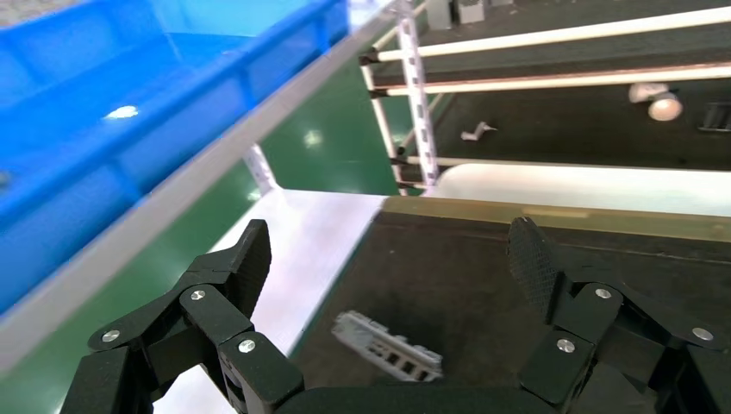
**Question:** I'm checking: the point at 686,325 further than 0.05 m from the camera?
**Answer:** Yep

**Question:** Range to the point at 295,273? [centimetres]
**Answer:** The depth is 72.2 cm.

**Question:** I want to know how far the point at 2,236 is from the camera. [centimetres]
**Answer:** It's roughly 18.9 cm from the lens.

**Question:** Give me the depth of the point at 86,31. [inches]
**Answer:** Close to 19.1 in.

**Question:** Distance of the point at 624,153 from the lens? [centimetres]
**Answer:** It's 111.2 cm away.

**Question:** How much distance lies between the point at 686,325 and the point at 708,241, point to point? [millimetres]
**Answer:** That's roughly 420 mm.

